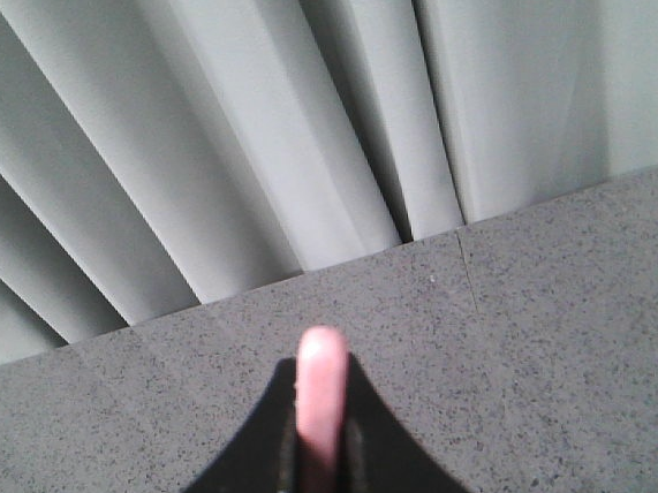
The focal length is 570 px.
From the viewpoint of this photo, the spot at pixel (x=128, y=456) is 15 in away.
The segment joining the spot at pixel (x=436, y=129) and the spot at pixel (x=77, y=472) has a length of 14 in.
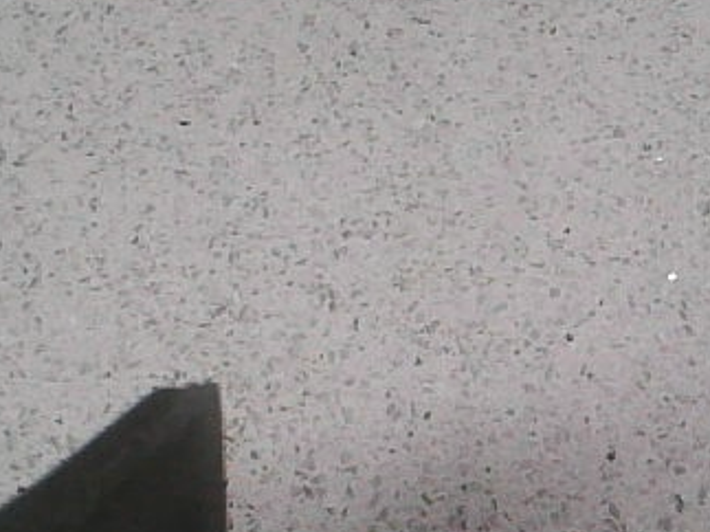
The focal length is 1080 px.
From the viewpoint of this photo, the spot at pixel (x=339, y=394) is 11 in away.
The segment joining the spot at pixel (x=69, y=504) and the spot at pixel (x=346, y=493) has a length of 7 in.
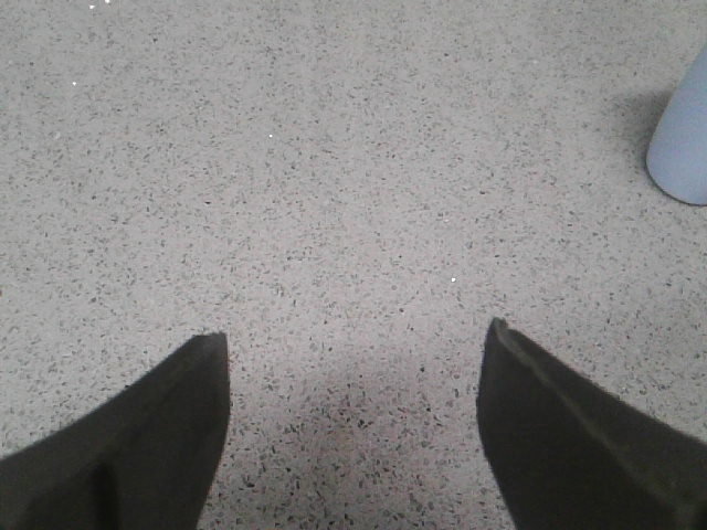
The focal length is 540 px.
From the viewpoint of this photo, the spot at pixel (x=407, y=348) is 11 in away.
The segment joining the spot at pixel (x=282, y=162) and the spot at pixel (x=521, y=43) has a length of 8 in.
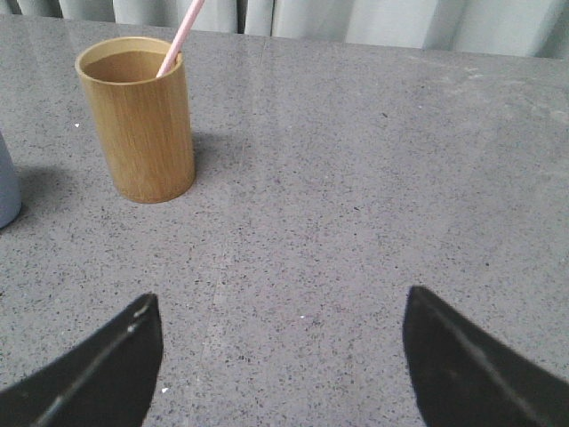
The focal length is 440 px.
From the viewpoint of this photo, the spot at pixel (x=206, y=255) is 15 in away.
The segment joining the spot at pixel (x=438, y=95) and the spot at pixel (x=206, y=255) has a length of 15 in.
